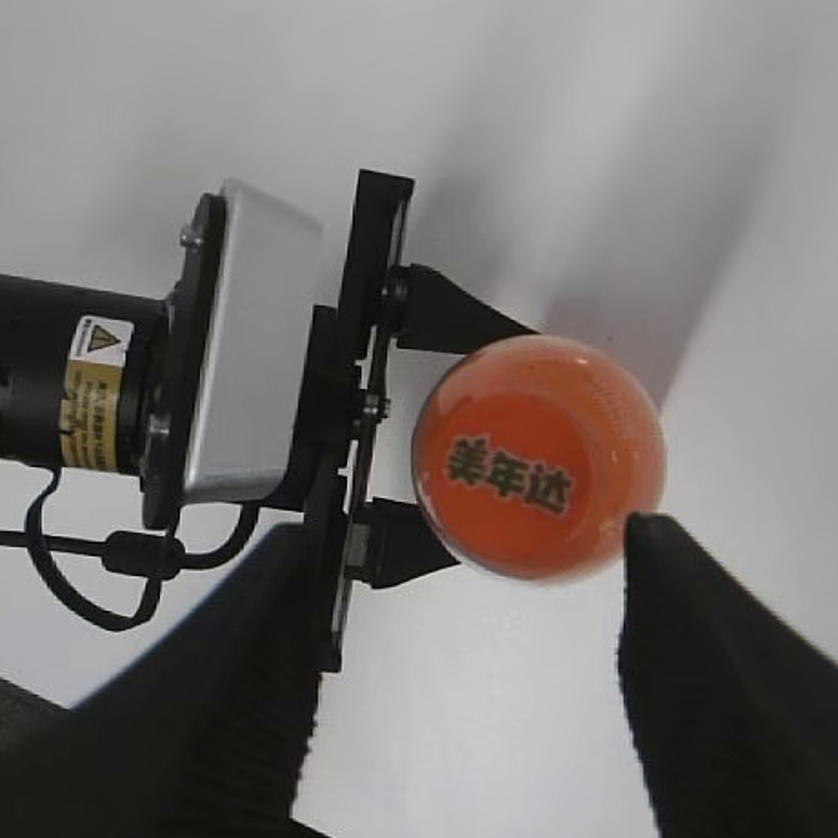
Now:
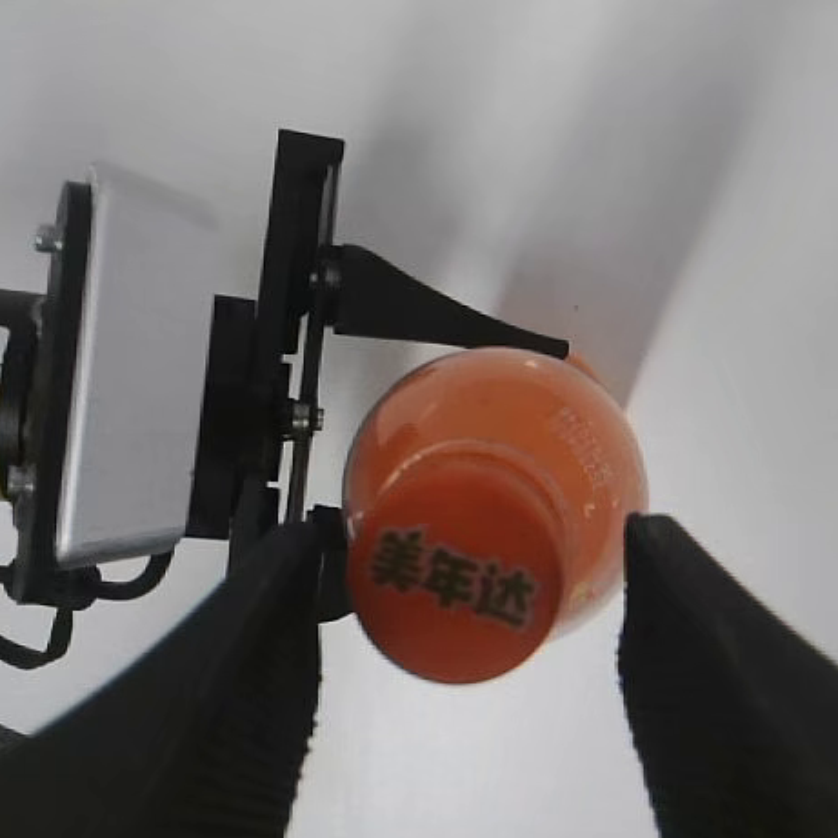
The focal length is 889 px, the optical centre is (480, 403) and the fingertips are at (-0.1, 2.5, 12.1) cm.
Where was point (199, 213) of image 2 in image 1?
[308, 220]
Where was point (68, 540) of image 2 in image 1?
[194, 473]
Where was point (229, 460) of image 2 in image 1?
[312, 438]
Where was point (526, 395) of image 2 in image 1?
[565, 367]
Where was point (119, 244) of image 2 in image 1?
[247, 241]
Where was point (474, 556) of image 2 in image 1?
[525, 458]
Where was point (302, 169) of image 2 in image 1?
[378, 203]
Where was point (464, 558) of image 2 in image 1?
[518, 460]
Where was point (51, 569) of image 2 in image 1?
[177, 500]
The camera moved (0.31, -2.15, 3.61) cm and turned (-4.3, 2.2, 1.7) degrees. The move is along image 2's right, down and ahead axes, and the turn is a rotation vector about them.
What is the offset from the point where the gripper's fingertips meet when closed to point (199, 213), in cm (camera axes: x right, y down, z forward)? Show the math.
In image 1: (308, 220)
Lens distortion: small
With the camera's turn undone = (308, 220) rotated by (4.3, -2.2, -1.7) degrees = (262, 153)
Disparity in x = 262 - 199 = 63 px
Pixels from centre = 262 - 480 = -218 px
Depth = (focal length * move right - pixels from centre * move ahead) / disparity = (889 * 0.31 - (-218) * 3.61) / 63 = (275.59 - (-786.98)) / 63 = 1062.57 / 63 = 16.9 cm
Right of the camera = (x - centre x) * depth / focal length = (199 - 480) * 16.9 / 889 = -5.3 cm
Down from the camera = (y - centre y) * depth / focal length = (213 - 403) * 16.9 / 889 = -3.6 cm
From the fingertips = (right, down, depth) - fingertips = (-5.3, -3.6, 16.9) - (-0.1, 2.5, 12.1) = (-5.2, -6.1, 4.8) cm
Between the fingers? no
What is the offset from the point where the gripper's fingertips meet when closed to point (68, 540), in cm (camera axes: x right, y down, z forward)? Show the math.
In image 1: (194, 473)
Lens distortion: small
With the camera's turn undone = (194, 473) rotated by (4.3, -2.2, -1.7) degrees = (158, 416)
Disparity in y = 416 - 540 = -124 px
Pixels from centre = 416 - 403 = 13 px
Depth = (focal length * move down - pixels from centre * move ahead) / disparity = (889 * (-2.15) - 13 * 3.61) / (-124) = (-1911.35 - 46.93) / (-124) = -1958.28 / (-124) = 15.8 cm
Right of the camera = (x - centre x) * depth / focal length = (68 - 480) * 15.8 / 889 = -7.3 cm
Down from the camera = (y - centre y) * depth / focal length = (540 - 403) * 15.8 / 889 = 2.4 cm
From the fingertips = (right, down, depth) - fingertips = (-7.3, 2.4, 15.8) - (-0.1, 2.5, 12.1) = (-7.2, -0.1, 3.7) cm
Between the fingers? no
